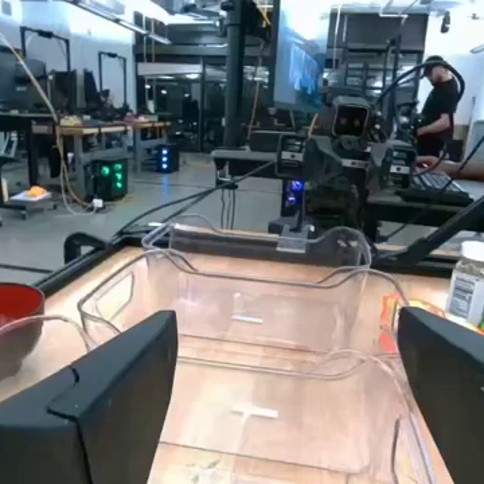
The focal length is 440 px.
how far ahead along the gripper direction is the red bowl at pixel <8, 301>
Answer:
29.6 centimeters forward.
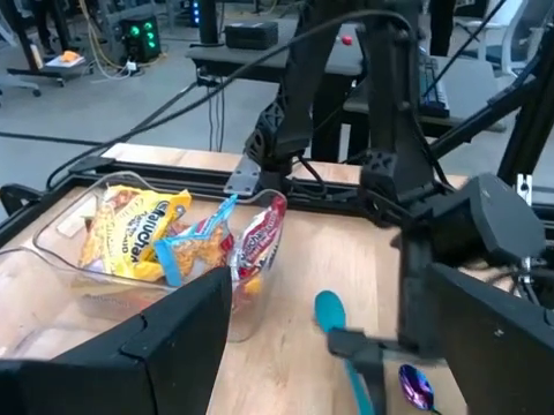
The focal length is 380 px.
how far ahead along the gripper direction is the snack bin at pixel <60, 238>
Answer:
27.7 centimeters forward.
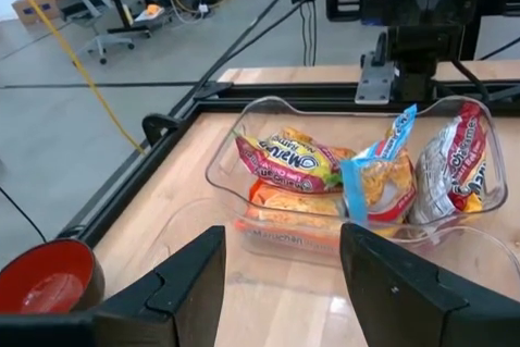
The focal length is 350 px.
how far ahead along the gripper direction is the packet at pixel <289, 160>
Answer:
24.5 centimeters forward.
